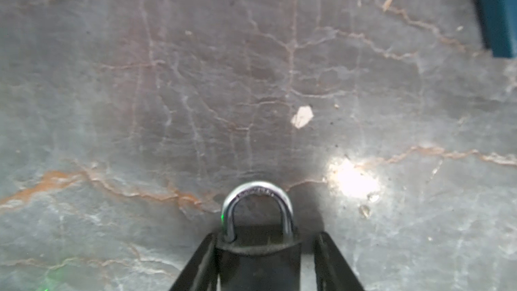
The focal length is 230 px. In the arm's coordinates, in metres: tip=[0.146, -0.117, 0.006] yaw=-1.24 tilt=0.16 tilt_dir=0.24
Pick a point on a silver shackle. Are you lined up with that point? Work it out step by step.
Silver shackle: pixel (255, 187)
Going straight down, the gripper lands at: (263, 248)
Error right in the picture ≈ -0.004 m
Error up in the picture ≈ 0.027 m
Picture right, in the arm's axes = (cos(yaw), sin(yaw)) = (cos(-1.24), sin(-1.24)) = (0.325, -0.946)
Picture up, in the arm's axes = (-sin(yaw), cos(yaw)) = (0.946, 0.325)
Move = error right × picture right + error up × picture up = -0.004 × (0.325, -0.946) + 0.027 × (0.946, 0.325) = (0.024, 0.013) m
Goal = tip + move = (0.146, -0.117) + (0.024, 0.013) = (0.170, -0.104) m
Distance to move = √(0.024² + 0.013²) = 0.027 m
Lined up (within 0.02 m)? 0.027 ≥ 0.02, so no
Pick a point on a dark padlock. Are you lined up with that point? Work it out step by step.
Dark padlock: pixel (257, 252)
Going straight down, the gripper lands at: (263, 248)
Error right in the picture ≈ -0.002 m
Error up in the picture ≈ 0.008 m
Picture right, in the arm's axes = (cos(yaw), sin(yaw)) = (cos(-1.24), sin(-1.24)) = (0.325, -0.946)
Picture up, in the arm's axes = (-sin(yaw), cos(yaw)) = (0.946, 0.325)
Move = error right × picture right + error up × picture up = -0.002 × (0.325, -0.946) + 0.008 × (0.946, 0.325) = (0.007, 0.004) m
Goal = tip + move = (0.146, -0.117) + (0.007, 0.004) = (0.153, -0.113) m
Distance to move = √(0.007² + 0.004²) = 0.008 m
Lined up (within 0.02 m)? 0.008 < 0.02, so yes
